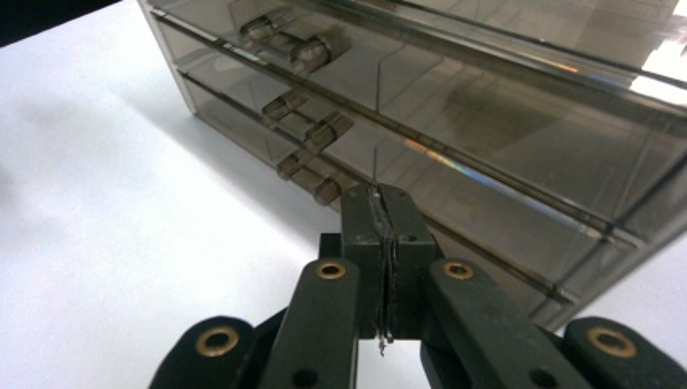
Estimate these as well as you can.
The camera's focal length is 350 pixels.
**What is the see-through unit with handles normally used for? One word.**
Storage

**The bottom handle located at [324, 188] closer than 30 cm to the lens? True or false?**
True.

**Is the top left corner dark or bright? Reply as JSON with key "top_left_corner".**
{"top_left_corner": "dark"}

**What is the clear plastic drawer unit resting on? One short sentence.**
The drawer unit is resting on a white surface.

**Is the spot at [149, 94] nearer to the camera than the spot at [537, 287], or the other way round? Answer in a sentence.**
Of the spot at [149, 94] and the spot at [537, 287], the one nearer the lens is the spot at [537, 287].

